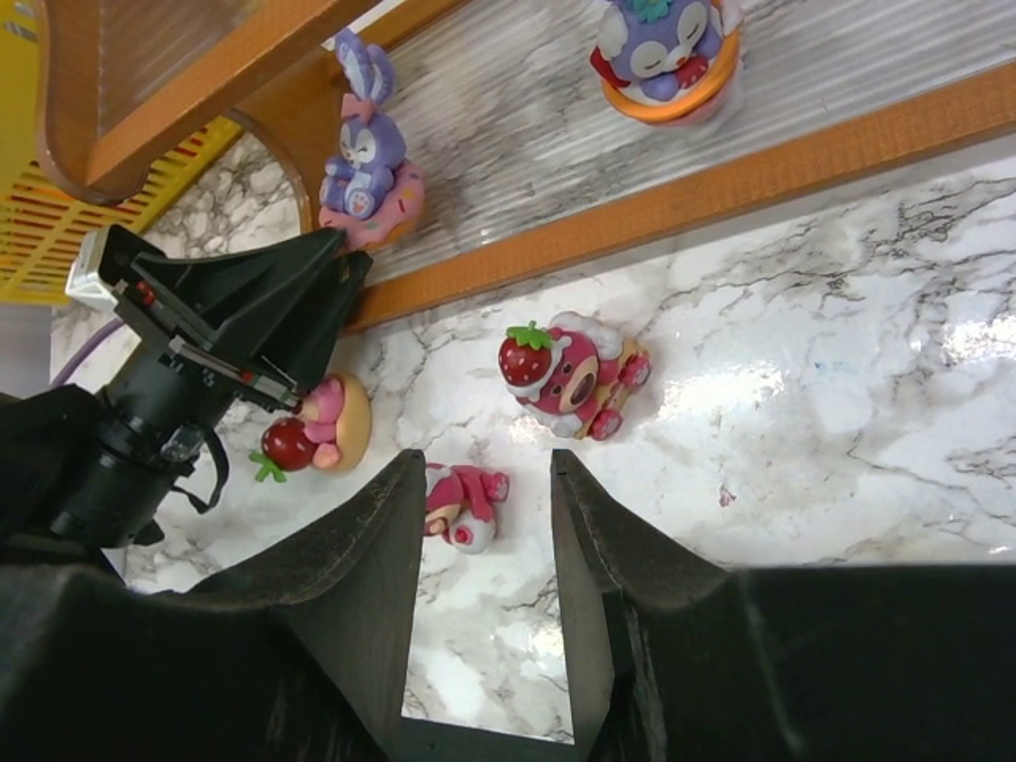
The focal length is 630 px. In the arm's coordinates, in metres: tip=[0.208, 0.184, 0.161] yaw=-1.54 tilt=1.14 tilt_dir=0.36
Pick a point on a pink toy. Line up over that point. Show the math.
Pink toy: pixel (461, 491)
Where the gripper would land: (698, 473)
Error right in the image ~ -0.103 m
Error up in the image ~ -0.006 m
Image right, in the arm's axes = (cos(yaw), sin(yaw)) = (cos(-1.54), sin(-1.54)) = (0.031, -1.000)
Image up, in the arm's axes = (-sin(yaw), cos(yaw)) = (1.000, 0.031)
Move = error right * image right + error up * image up = -0.103 * (0.031, -1.000) + (-0.006) * (1.000, 0.031) = (-0.009, 0.103) m
Goal = tip + move = (0.208, 0.184) + (-0.009, 0.103) = (0.199, 0.287) m
Length of the move = sqrt((-0.009)**2 + 0.103**2) = 0.103 m
Already lined up (within 0.02 m)? 0.103 >= 0.02, so no
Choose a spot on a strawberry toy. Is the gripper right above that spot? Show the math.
Strawberry toy: pixel (288, 451)
Where the gripper would land: (698, 473)
Error right in the image ~ -0.216 m
Error up in the image ~ 0.018 m
Image right, in the arm's axes = (cos(yaw), sin(yaw)) = (cos(-1.54), sin(-1.54)) = (0.031, -1.000)
Image up, in the arm's axes = (-sin(yaw), cos(yaw)) = (1.000, 0.031)
Move = error right * image right + error up * image up = -0.216 * (0.031, -1.000) + 0.018 * (1.000, 0.031) = (0.011, 0.217) m
Goal = tip + move = (0.208, 0.184) + (0.011, 0.217) = (0.219, 0.401) m
Length of the move = sqrt(0.011**2 + 0.217**2) = 0.217 m
Lined up (within 0.02 m)? 0.217 >= 0.02, so no
